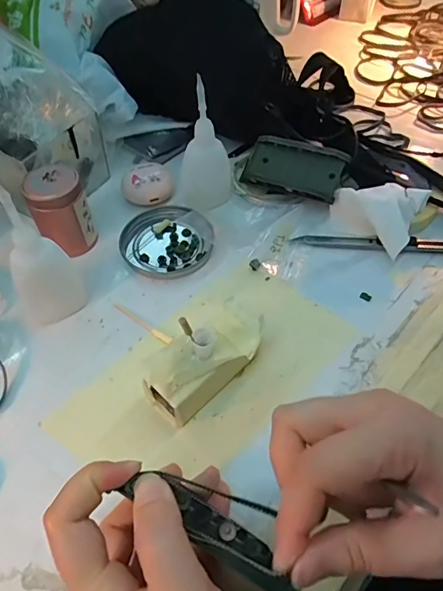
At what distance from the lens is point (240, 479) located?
0.887ft

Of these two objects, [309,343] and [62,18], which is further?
[62,18]

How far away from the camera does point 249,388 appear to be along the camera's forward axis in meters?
0.304

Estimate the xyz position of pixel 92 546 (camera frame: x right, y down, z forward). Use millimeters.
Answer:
(-54, 106, 189)

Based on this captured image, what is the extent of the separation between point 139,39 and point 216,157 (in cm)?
19.5

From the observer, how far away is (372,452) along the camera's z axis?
0.575 ft

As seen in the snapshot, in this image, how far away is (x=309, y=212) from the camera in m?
0.398

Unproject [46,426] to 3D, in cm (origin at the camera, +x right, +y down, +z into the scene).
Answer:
(-11.4, 8.5, 29.1)

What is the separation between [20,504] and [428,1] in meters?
0.834

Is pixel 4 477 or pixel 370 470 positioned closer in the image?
pixel 370 470

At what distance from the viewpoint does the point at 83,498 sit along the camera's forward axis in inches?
7.58

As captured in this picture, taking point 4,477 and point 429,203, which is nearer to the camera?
point 4,477

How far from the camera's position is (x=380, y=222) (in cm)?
36.4

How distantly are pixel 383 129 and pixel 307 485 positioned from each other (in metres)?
0.424

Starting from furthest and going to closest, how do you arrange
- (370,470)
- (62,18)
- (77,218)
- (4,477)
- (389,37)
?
(389,37), (62,18), (77,218), (4,477), (370,470)

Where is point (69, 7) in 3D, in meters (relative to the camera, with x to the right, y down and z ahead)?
(-0.151, -0.286, 0.446)

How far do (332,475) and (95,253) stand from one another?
27.9 centimetres

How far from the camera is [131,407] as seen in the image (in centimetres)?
29.9

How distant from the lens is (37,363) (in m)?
0.321

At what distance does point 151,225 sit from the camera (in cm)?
40.3

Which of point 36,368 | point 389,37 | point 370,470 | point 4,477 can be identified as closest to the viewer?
point 370,470

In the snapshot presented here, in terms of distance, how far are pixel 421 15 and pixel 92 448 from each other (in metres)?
0.737

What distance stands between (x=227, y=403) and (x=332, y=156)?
229 mm
